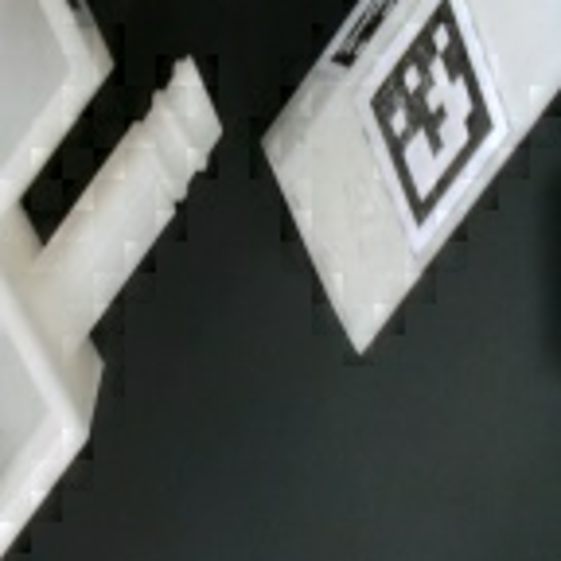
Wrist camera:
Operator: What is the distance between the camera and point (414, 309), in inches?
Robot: 6.7 in, roughly.
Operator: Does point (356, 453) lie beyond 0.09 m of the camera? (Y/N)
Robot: Y
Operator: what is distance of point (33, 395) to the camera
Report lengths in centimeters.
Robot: About 15.4 cm from the camera.
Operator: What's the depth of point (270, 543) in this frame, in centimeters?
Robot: Looks like 17.3 cm.
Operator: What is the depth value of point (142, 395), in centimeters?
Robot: Looks like 16.2 cm.
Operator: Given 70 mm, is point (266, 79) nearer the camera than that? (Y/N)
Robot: N
